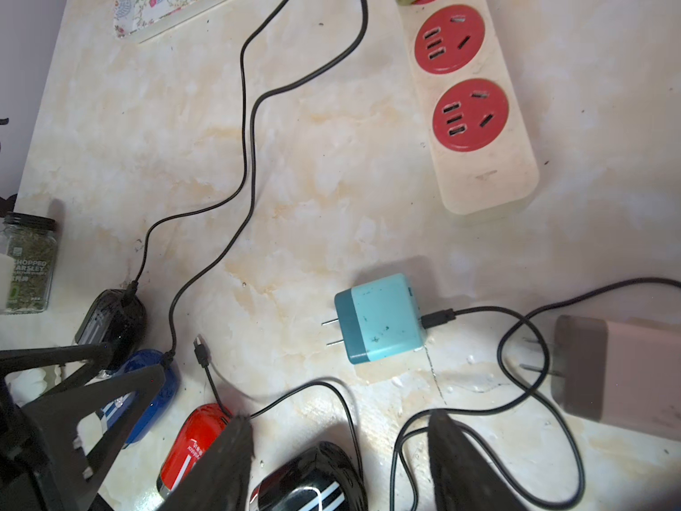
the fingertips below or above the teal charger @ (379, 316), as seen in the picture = below
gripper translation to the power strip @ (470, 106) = 7 cm right, 8 cm up, 12 cm forward
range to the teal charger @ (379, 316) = 18 cm
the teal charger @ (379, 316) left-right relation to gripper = right
